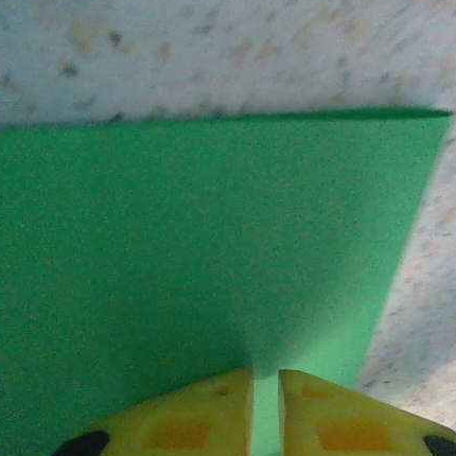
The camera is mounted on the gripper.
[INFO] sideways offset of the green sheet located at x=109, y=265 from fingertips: 2.2cm left
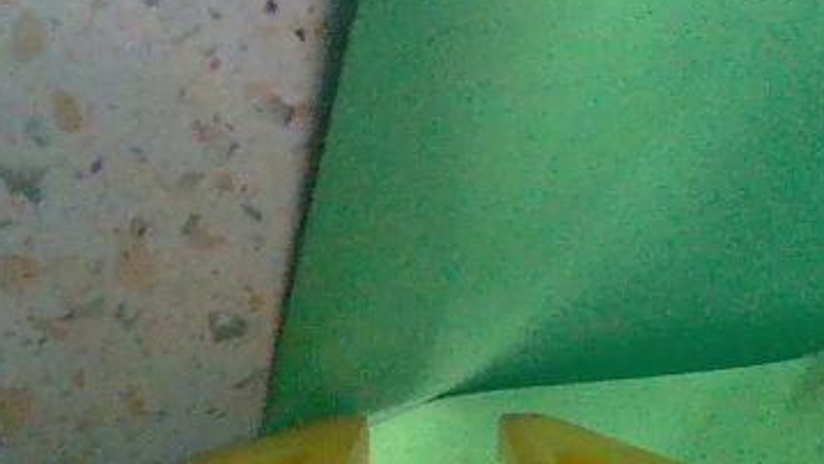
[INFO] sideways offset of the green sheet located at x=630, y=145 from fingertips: 2.4cm right
